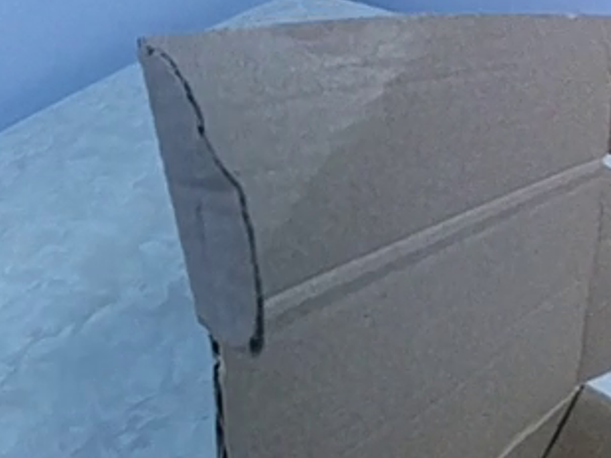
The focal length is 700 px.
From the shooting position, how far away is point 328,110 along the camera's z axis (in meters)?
0.12

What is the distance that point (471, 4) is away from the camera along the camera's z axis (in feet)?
2.29

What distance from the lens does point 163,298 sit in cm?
36.5

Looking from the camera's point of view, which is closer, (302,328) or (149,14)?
(302,328)

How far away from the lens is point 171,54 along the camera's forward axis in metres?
0.10

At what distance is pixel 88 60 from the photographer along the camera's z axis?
0.57 m

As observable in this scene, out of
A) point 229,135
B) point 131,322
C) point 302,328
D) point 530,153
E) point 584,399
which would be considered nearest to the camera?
point 229,135

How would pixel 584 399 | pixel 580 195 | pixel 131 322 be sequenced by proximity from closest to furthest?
pixel 580 195
pixel 584 399
pixel 131 322

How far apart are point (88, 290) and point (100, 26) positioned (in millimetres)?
293

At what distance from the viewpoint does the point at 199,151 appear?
0.336 feet

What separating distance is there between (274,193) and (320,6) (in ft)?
2.05

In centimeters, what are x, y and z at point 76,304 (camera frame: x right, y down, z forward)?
(-12.2, 4.0, 36.0)

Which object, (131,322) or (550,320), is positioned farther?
(131,322)

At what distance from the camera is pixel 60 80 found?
21.83 inches

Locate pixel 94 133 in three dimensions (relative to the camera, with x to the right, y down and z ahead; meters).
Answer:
(-0.154, -0.071, 0.497)

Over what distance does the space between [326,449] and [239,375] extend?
3.6 cm

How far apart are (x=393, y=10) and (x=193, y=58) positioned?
0.71 meters

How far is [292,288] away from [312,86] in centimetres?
3.4

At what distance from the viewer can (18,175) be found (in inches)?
17.94

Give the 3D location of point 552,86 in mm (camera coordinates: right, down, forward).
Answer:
(65, -38, 175)

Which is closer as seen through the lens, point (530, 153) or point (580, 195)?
point (530, 153)

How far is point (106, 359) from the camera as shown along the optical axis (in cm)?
33.0

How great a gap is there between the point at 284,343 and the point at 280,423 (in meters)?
0.02
